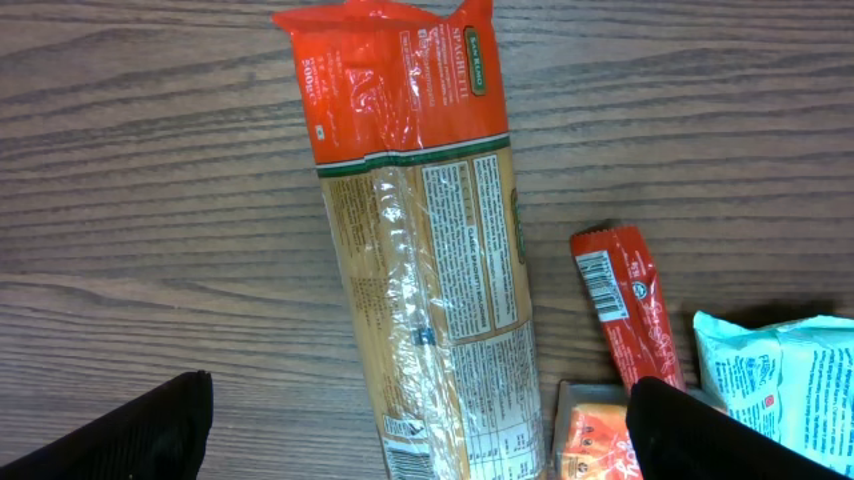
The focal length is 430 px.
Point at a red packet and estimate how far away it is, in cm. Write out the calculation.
Location: (611, 255)
Opposite edges: (602, 323), (662, 299)
Size in pixels = sqrt((662 - 602)**2 + (323 - 299)**2) = 65 px
Actual size ~ 2.8 cm
Distance = focal length * actual size / size in pixels = 430 * 2.8 / 65 = 18.5 cm
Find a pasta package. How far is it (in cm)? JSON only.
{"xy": [398, 68], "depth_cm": 15.8}
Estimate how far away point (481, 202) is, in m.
0.173
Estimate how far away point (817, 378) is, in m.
0.193
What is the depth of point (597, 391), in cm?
21.5
